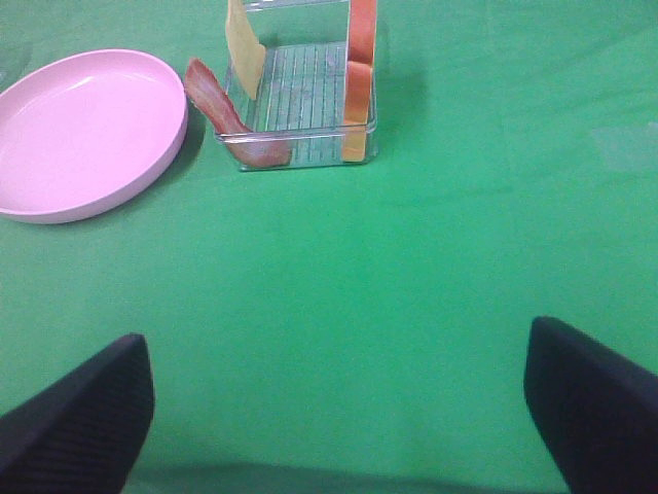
**Give the 3D distance separating the surface at <514, 48> and the surface at <121, 200>. Give it in centimeters.**
About 37.9cm.

**If I'm looking through this camera, how far away is the surface at <106, 74> in centimeters?**
About 52.4cm.

**Which of the two, the surface at <625, 173> or the surface at <393, 385>, is further from the camera?**
The surface at <625, 173>.

**How far does the surface at <514, 48> lie from the point of view of this shot in centimeters?**
About 48.6cm.

**depth of the surface at <121, 200>
Give it in centimeters.**
About 42.5cm.

**What's the camera's distance to the surface at <488, 27> in centimeters?**
About 50.8cm.

